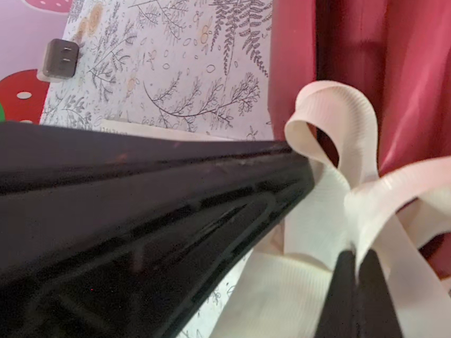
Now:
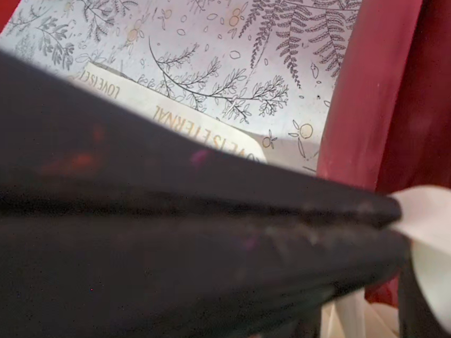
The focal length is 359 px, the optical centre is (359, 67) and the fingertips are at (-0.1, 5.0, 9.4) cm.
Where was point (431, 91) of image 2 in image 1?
[355, 22]
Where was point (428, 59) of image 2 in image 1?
out of view
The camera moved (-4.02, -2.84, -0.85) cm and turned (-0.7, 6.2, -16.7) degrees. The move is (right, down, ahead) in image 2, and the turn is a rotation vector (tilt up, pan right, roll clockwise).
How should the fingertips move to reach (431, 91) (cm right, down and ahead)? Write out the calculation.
In image 1: (355, 22)
Lens distortion: small
Without the rotation = (355, 22) rotated by (0.7, -6.2, 16.7) degrees = (330, 12)
Parallax in x = 330 - 431 = -101 px
Pixels from centre = 330 - 359 = -29 px
Depth = (focal length * move right - pixels from centre * move ahead) / parallax = (359 * (-4.02) - (-29) * (-0.85)) / (-101) = (-1443.18 - 24.65) / (-101) = -1467.83 / (-101) = 14.5 cm
Right of the camera = (x - centre x) * depth / focal length = (431 - 359) * 14.5 / 359 = 2.9 cm
Down from the camera = (y - centre y) * depth / focal length = (91 - 67) * 14.5 / 359 = 1.0 cm
From the fingertips = (right, down, depth) - fingertips = (2.9, 1.0, 14.5) - (-0.1, 5.0, 9.4) = (3.0, -4.0, 5.1) cm
Is that point where the fingertips would close? no
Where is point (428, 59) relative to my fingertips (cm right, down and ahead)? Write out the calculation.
In image 1: out of view, so can't triangulate
Depth by eye ≈ 14.4 cm
Right of the camera = (x - centre x) * depth / focal length = (428 - 359) * 14.4 / 359 = 2.8 cm
Down from the camera = (y - centre y) * depth / focal length = (59 - 67) * 14.4 / 359 = -0.3 cm
From the fingertips = (right, down, depth) - fingertips = (2.8, -0.3, 14.4) - (-0.1, 5.0, 9.4) = (2.9, -5.3, 5.0) cm
Is that point where the fingertips would close? no
